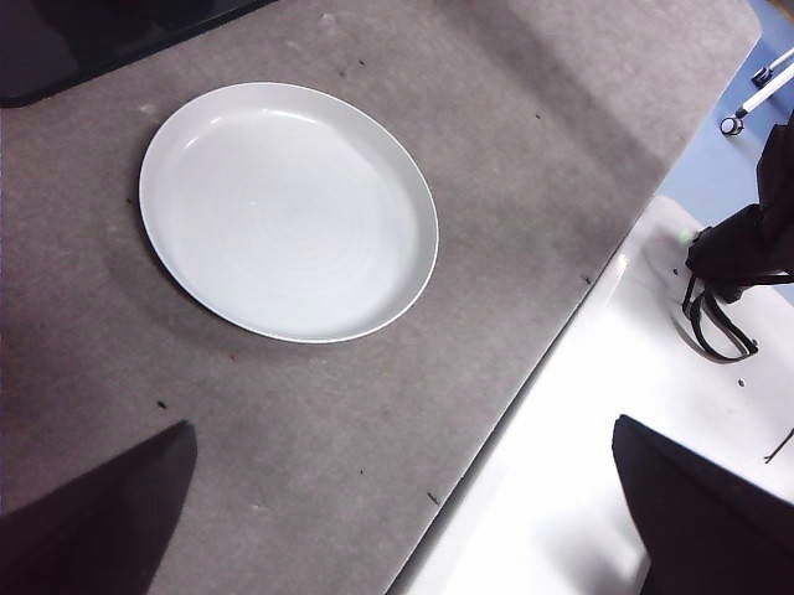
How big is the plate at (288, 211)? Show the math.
True size ≈ 18.7 cm
Opposite edges: (150, 143), (426, 281)
Size in the image = √((426 - 150)² + (281 - 143)²) = 309 px
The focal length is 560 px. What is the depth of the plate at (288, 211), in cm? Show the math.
Distance = focal length × true size / size in the image = 560 × 18.7 / 309 = 33.9 cm
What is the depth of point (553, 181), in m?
0.485
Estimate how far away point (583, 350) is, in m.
0.427
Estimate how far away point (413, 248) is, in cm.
38.9
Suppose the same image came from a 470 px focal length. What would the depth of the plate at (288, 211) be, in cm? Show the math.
Distance = focal length × true size / size in the image = 470 × 18.7 / 309 = 28.4 cm
